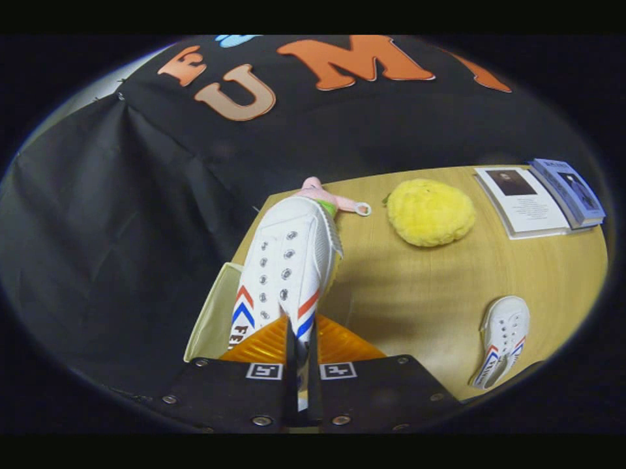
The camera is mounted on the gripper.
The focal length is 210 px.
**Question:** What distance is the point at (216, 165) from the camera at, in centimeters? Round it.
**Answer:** 76

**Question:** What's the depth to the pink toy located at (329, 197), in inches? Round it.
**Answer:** 18

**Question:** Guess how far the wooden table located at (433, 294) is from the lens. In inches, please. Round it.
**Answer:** 12

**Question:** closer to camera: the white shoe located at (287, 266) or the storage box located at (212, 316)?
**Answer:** white shoe

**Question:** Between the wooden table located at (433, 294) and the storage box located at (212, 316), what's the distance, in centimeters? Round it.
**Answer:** 37

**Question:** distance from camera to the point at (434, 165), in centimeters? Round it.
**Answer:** 53

